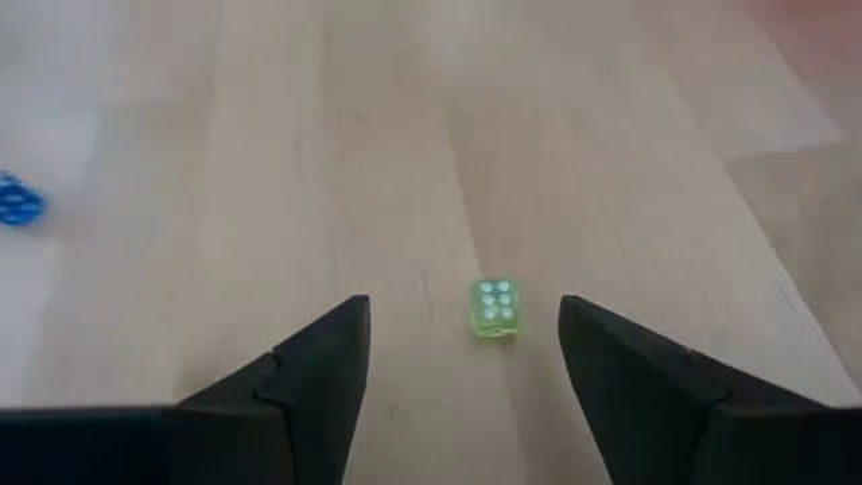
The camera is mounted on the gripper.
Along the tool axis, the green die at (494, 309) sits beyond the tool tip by 1.6 cm.
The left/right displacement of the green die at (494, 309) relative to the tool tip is 0.9 cm right.
